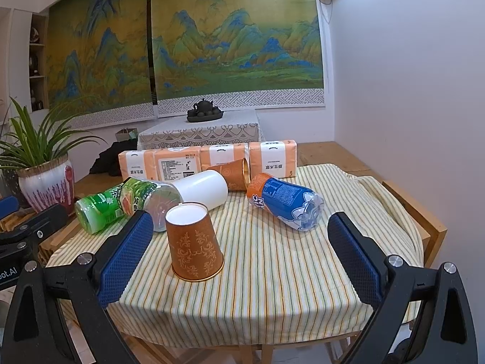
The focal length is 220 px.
Query: Which horizontal direction in the image must a gripper holding the cup go to deliver it to the blue bottle at pixel (x=284, y=200), left or right?
Result: right
Query: If I nudge the blue bottle at pixel (x=284, y=200) away from the cup, which way does it travel in the photo, right or left?
Result: right
